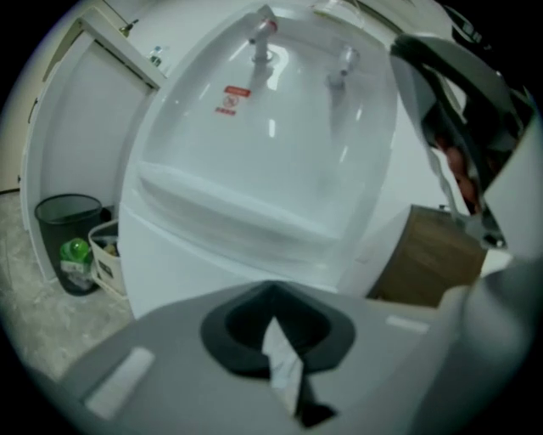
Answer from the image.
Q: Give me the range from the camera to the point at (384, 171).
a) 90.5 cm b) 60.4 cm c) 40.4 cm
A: c)
